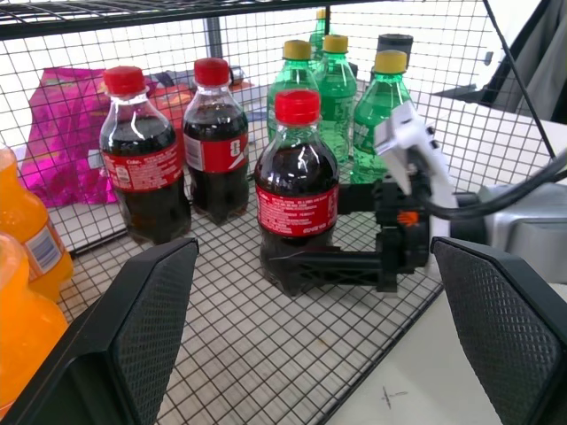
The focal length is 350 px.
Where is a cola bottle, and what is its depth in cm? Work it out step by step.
Position in the image: (296, 173)
Edge pixels: (290, 90), (302, 250)
Size in the image = √((302 − 290)² + (250 − 90)²) = 160 px
Actual size ≈ 11.3 cm
Distance = focal length × actual size ÷ size in the image = 350 × 11.3 ÷ 160 = 24.7 cm
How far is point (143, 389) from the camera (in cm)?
6.7
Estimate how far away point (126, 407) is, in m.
0.062
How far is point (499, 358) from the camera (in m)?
0.071
